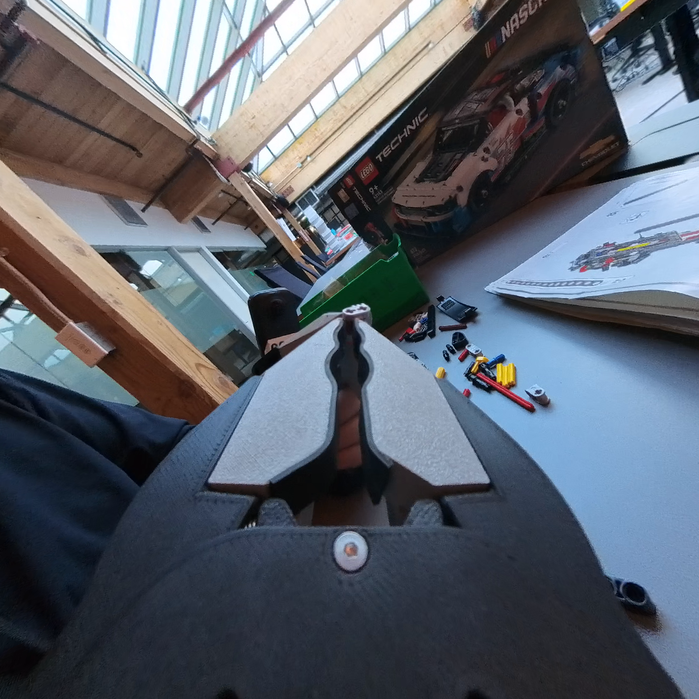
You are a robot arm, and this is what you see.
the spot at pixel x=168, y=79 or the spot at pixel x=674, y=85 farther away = spot at pixel x=168, y=79
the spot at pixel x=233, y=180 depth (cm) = 490
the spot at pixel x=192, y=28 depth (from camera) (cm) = 411
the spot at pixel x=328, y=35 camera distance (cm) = 432
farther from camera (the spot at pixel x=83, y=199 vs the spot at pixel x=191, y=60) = spot at pixel x=191, y=60
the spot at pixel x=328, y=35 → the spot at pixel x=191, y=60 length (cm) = 208
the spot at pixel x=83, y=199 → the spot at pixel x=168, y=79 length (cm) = 239
